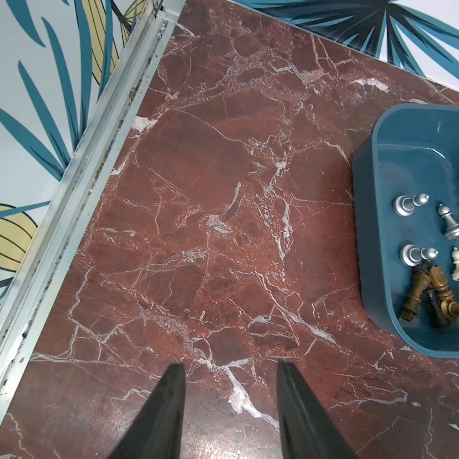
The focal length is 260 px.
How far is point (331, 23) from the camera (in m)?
0.371
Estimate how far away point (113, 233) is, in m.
0.297
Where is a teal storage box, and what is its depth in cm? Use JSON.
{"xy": [438, 150], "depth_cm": 33.9}
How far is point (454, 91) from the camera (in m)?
0.372
